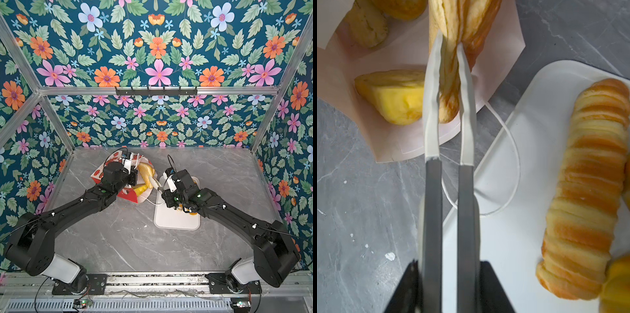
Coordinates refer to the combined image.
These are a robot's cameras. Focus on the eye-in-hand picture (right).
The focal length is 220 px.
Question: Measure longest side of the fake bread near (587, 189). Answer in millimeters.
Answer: 199 mm

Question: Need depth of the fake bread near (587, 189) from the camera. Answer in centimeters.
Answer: 19.5 cm

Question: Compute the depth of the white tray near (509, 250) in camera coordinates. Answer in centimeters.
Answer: 22.6 cm

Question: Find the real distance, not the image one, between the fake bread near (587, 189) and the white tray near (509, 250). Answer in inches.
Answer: 3.7 in

